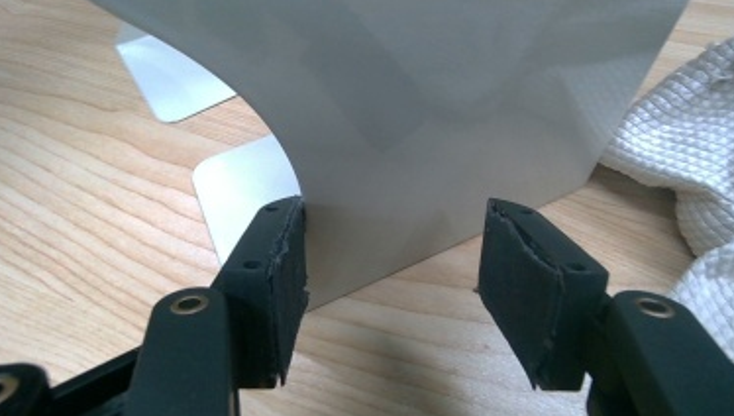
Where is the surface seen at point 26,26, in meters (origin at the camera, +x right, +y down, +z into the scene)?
(-0.213, -0.113, 0.264)

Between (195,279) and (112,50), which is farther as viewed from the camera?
(112,50)

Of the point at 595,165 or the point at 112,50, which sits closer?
the point at 595,165

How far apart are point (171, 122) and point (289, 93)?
5.83 inches

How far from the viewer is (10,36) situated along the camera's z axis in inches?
10.12

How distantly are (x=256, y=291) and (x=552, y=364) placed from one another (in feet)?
0.178

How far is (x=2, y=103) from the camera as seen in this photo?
0.712 feet

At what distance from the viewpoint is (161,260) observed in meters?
0.155

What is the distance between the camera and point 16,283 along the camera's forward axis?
0.151 metres

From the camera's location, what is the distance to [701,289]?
119 mm

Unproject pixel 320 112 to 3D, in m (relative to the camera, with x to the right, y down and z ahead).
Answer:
(-0.009, -0.018, 0.082)

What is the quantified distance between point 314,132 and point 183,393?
0.052 meters

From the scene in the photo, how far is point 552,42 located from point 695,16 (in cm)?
19.5

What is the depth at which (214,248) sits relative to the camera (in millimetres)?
157

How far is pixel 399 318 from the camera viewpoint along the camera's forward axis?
0.138m

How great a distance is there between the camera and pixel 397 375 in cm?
12.7

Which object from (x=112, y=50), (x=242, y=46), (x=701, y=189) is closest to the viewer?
(x=242, y=46)

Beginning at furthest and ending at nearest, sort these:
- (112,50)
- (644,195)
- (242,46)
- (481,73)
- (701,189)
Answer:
(112,50), (644,195), (701,189), (481,73), (242,46)

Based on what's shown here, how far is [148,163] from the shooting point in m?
0.186

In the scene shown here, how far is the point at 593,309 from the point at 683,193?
10.3cm

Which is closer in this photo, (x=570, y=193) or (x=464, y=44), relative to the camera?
(x=464, y=44)

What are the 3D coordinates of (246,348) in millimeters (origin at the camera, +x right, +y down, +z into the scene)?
(-21, 25, 73)
